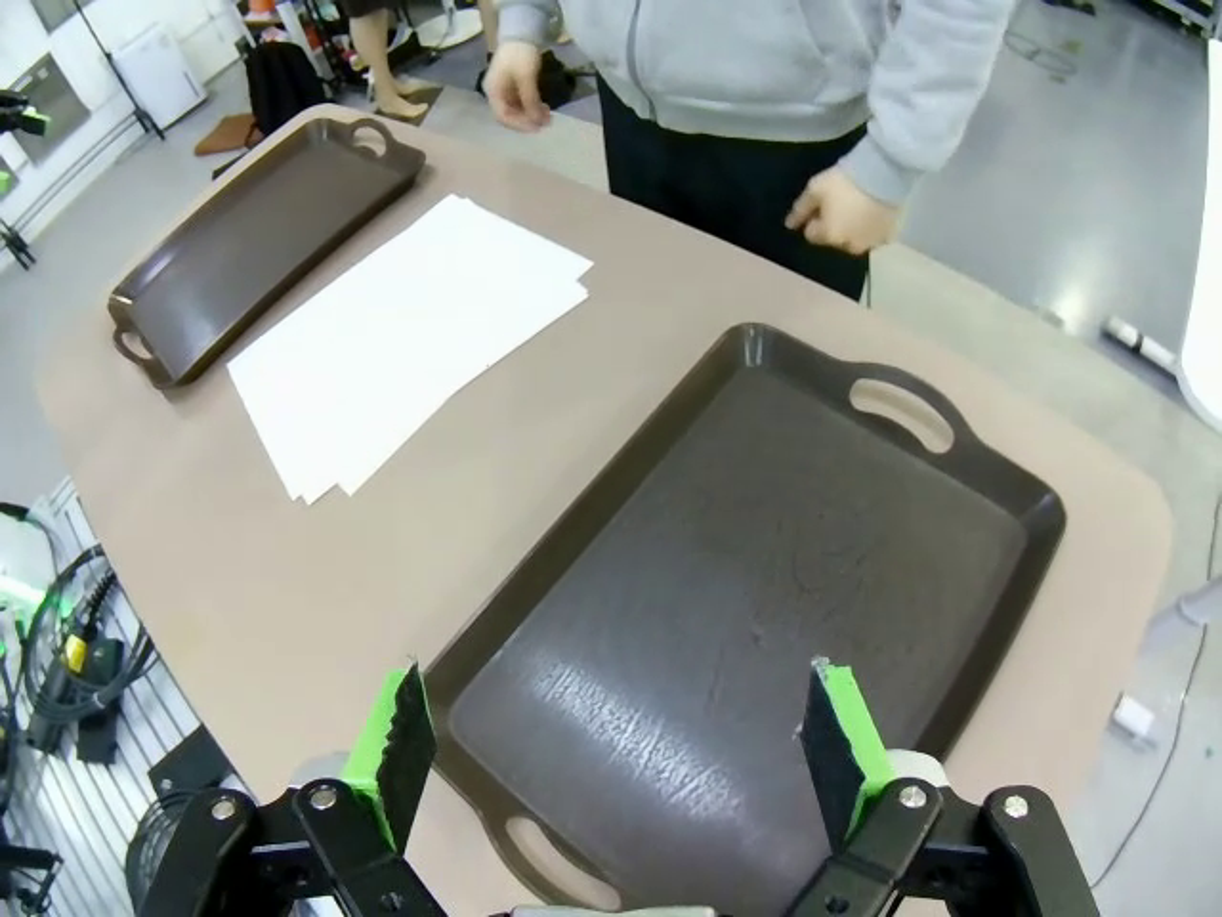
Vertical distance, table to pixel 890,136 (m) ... 0.108
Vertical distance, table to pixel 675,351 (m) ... 0.000
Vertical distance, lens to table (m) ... 0.436
